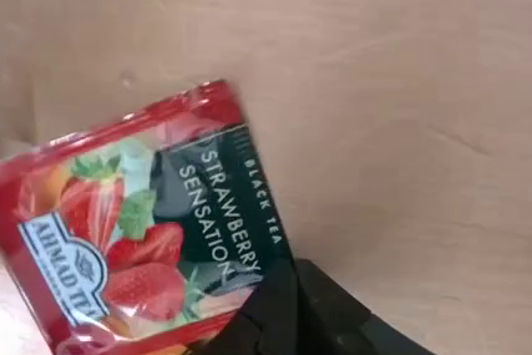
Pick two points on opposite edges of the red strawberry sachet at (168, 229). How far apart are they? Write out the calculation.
True size ~ 7.0 cm
Edge pixels: (21, 289), (268, 189)
Size in pixels = sqrt((268 - 21)**2 + (289 - 189)**2) = 266 px
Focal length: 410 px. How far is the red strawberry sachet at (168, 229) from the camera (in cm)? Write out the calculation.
Depth = focal length * true size / size in pixels = 410 * 7.0 / 266 = 10.8 cm
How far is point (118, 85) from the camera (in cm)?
10.5
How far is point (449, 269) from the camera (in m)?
0.099
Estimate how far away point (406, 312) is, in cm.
10.5
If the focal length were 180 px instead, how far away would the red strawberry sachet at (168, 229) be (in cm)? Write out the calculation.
Depth = focal length * true size / size in pixels = 180 * 7.0 / 266 = 4.7 cm
